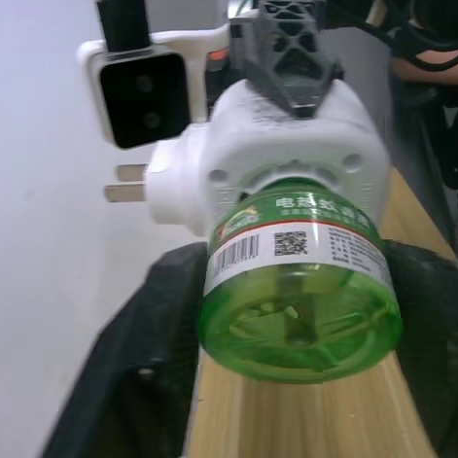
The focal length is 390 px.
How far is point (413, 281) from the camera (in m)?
0.074
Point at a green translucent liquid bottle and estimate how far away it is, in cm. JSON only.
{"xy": [259, 329], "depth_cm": 7.7}
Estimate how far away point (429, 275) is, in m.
0.073
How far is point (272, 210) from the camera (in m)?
0.083
